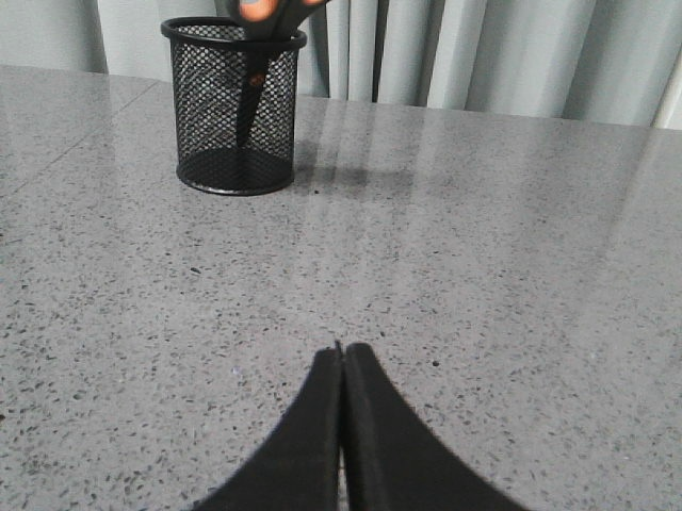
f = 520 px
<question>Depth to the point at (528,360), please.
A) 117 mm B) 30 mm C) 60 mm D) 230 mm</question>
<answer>D</answer>
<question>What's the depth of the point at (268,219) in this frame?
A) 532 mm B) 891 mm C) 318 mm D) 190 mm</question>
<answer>C</answer>
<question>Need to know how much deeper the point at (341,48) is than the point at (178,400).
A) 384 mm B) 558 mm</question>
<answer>A</answer>
